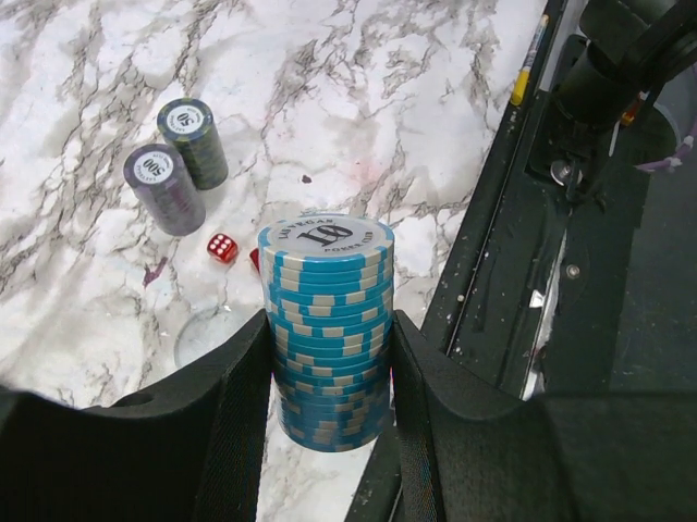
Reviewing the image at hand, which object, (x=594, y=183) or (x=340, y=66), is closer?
(x=594, y=183)

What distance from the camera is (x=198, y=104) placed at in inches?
12.41

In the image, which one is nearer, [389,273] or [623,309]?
[389,273]

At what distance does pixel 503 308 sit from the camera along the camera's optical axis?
1.146 feet

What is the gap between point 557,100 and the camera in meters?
0.421

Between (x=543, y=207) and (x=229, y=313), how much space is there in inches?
11.41

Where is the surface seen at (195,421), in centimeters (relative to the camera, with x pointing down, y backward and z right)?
(2.7, -7.3, -2.7)

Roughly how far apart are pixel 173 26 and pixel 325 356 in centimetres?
44.6

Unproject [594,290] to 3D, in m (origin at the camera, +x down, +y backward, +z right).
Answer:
(0.021, -0.358, 0.205)

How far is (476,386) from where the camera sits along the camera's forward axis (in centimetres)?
8.2

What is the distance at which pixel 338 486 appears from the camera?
0.290 m

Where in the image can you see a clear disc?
(208, 332)

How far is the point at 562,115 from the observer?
41.8 cm

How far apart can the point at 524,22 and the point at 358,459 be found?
0.488m

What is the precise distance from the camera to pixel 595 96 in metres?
0.383

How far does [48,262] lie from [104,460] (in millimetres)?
347

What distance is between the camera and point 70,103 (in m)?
0.384

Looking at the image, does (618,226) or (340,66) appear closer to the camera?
(618,226)
